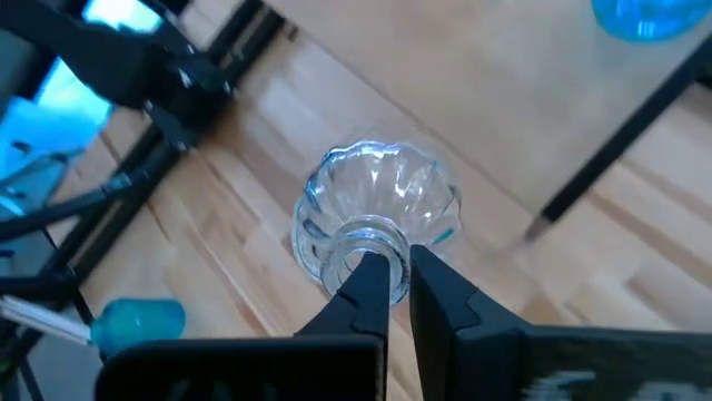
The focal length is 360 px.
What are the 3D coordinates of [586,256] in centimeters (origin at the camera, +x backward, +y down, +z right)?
(-34.0, 5.2, 21.2)

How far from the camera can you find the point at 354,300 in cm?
7.1

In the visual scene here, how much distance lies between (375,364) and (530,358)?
0.71 inches

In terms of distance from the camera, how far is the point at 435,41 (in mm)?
271

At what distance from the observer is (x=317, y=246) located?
0.13 m

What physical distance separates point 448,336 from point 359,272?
0.03 meters

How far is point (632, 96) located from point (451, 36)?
12.5 cm

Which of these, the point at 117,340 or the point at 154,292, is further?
the point at 154,292

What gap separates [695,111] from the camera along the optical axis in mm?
327

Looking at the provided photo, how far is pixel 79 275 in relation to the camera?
1.863 ft

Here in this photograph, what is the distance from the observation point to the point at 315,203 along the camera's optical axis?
0.446ft

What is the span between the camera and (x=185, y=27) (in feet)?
1.91

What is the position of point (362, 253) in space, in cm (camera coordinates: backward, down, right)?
(-11.8, 1.7, 0.0)

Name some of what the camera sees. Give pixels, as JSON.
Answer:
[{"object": "clear ribbed vase", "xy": [373, 206]}]

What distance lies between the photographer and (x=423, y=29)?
0.28 metres

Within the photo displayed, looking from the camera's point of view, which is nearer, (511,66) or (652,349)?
(652,349)

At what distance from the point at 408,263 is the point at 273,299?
1.290ft

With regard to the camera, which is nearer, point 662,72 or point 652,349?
point 652,349
